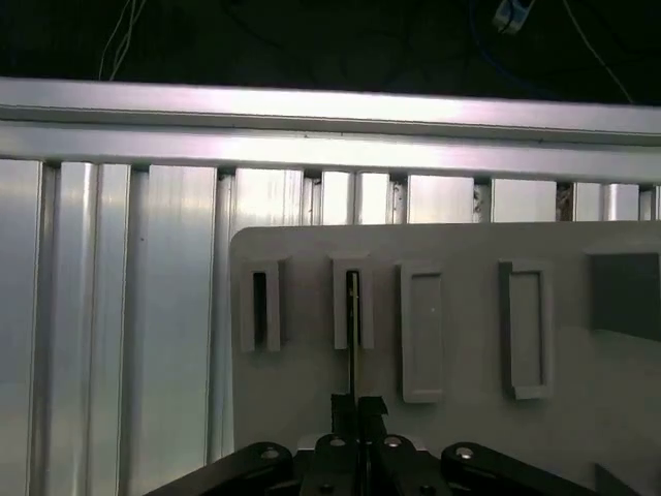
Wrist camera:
[INFO] estimated depth of pixel (256, 403): 17.9 cm
[INFO] camera range to pixel (132, 280): 18.8 cm
[INFO] estimated 3D distance, pixel (466, 173) to pixel (560, 151): 4.7 cm
